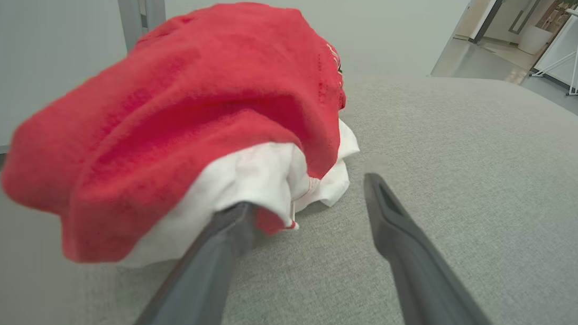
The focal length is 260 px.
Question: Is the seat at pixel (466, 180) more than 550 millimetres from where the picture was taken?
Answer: No.

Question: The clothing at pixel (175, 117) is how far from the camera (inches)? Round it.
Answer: 4 inches.

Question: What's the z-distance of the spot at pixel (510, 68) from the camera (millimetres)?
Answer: 2784 millimetres.

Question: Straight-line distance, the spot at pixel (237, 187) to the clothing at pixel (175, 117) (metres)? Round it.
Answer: 0.03 metres.

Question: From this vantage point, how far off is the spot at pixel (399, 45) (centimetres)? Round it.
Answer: 83 centimetres.

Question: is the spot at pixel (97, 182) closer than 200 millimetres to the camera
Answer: Yes.

